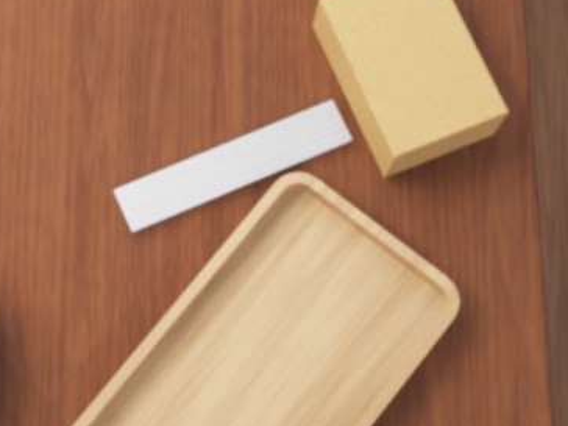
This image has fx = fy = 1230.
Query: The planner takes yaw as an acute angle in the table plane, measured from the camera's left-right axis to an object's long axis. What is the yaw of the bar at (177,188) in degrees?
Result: 25°
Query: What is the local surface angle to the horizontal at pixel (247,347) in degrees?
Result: 0°
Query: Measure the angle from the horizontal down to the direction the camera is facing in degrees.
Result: 73°
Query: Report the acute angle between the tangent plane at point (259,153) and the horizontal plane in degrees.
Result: 0°
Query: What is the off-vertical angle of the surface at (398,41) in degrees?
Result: 90°
